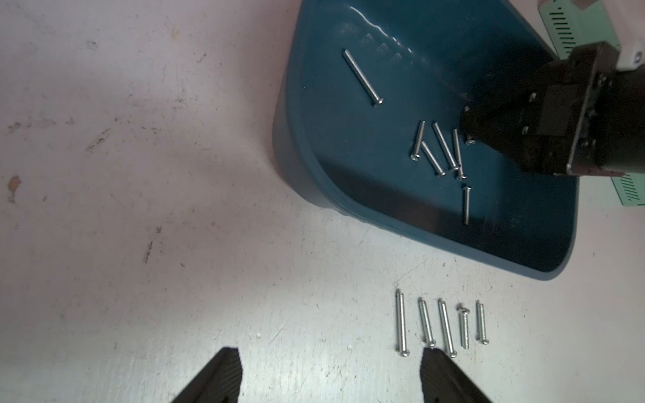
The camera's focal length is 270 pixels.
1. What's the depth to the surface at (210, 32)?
15.9 centimetres
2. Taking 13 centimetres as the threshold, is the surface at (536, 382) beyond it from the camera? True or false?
True
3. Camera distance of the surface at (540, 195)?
23.4 centimetres
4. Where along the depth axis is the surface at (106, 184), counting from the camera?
13.2 centimetres
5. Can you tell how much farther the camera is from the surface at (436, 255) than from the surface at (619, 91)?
6.8 centimetres
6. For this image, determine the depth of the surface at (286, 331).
16.5 centimetres
